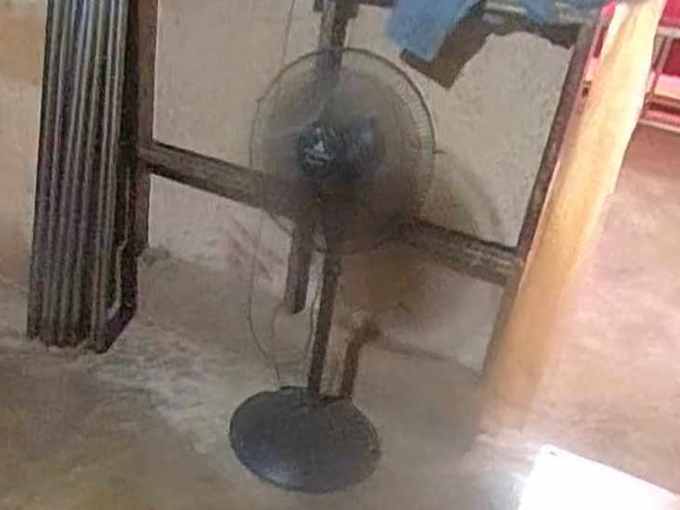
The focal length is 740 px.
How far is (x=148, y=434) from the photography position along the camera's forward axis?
198.9 centimetres

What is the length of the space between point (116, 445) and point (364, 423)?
0.702m

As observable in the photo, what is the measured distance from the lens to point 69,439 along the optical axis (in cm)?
192.3

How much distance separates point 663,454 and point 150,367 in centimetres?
152.3

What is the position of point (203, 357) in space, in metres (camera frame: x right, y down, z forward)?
(-0.418, 0.314, 2.243)

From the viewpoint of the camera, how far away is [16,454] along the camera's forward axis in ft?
6.149

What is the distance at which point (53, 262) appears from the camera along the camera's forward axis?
2405 mm

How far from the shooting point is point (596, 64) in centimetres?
157.7

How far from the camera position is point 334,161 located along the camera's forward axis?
1705 mm

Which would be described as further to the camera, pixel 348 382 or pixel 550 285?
pixel 348 382

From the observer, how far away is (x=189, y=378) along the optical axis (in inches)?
85.30

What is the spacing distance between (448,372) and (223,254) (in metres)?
0.757

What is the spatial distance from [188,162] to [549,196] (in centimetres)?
106.4

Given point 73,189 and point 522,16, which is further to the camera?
point 73,189

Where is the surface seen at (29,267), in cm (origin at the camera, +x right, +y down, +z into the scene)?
(-106.2, 4.2, 245.2)

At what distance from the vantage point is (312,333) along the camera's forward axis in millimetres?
2150

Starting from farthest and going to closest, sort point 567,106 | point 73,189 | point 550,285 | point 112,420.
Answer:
point 73,189, point 112,420, point 550,285, point 567,106

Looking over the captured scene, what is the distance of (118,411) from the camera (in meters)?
2.007

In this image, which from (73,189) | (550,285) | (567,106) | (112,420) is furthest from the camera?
(73,189)

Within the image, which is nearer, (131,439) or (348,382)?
(131,439)

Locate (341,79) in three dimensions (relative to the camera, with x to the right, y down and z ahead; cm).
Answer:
(0.2, -35.9, 153.3)

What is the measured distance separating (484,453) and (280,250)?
0.798 metres

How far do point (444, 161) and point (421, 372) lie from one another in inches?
25.04
